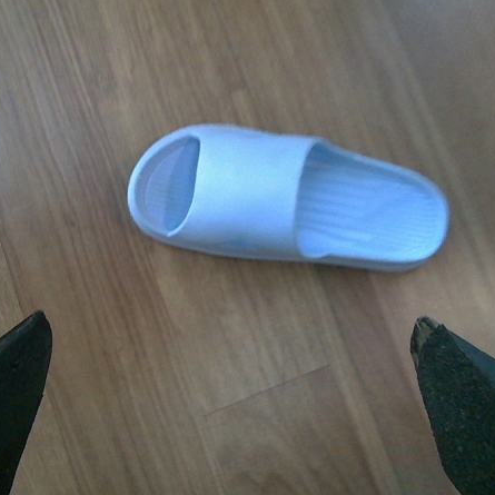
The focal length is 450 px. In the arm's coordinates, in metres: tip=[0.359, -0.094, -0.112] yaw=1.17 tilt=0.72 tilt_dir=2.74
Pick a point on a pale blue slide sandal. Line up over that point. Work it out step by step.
Pale blue slide sandal: pixel (221, 189)
Spot straight below the gripper: (191, 322)
Offset right in the picture ≈ 0.016 m
Offset up in the picture ≈ 0.087 m
Picture right, in the arm's axes = (cos(yaw), sin(yaw)) = (cos(1.17), sin(1.17)) = (0.390, 0.921)
Picture up, in the arm's axes = (-sin(yaw), cos(yaw)) = (-0.921, 0.390)
Move = offset right × picture right + offset up × picture up = 0.016 × (0.390, 0.921) + 0.087 × (-0.921, 0.390) = (-0.074, 0.049) m
Goal = tip + move = (0.359, -0.094) + (-0.074, 0.049) = (0.285, -0.045) m
Length of the move = √((-0.074)² + 0.049²) = 0.089 m
Already lined up (within 0.02 m)? 0.089 ≥ 0.02, so no
